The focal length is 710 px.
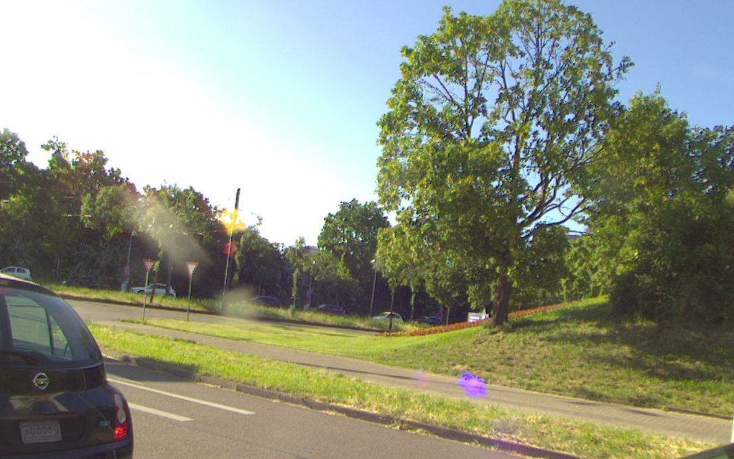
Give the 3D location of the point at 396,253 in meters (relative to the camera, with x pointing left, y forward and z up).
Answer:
(-0.99, 24.70, -0.84)

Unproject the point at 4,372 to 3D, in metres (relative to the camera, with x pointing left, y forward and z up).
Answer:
(1.92, 3.58, -0.72)

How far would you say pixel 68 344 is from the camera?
4.13m

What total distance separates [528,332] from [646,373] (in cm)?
578

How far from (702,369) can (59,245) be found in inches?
2543

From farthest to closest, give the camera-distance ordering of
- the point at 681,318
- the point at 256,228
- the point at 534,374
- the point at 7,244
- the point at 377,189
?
the point at 7,244 → the point at 256,228 → the point at 377,189 → the point at 681,318 → the point at 534,374

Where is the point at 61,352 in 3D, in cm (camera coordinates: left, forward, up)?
(180, 402, -69)

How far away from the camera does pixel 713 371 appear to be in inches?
697

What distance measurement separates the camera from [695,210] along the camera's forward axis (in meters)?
20.6

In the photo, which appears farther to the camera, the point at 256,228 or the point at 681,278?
the point at 256,228

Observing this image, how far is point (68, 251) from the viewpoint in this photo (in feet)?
237

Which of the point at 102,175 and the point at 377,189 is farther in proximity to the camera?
the point at 102,175

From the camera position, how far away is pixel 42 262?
229ft

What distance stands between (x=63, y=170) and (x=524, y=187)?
64.6m

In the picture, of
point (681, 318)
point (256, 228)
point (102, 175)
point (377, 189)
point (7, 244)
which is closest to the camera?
point (681, 318)

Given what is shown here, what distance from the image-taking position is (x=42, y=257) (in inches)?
2749

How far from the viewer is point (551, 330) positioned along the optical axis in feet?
74.8

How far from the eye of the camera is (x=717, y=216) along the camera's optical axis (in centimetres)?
2002

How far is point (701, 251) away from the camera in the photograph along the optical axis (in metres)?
20.2

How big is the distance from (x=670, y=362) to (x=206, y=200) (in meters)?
64.2

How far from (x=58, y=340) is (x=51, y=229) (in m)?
70.9

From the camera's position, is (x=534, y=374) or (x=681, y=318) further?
(x=681, y=318)

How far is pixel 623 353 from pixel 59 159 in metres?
66.9
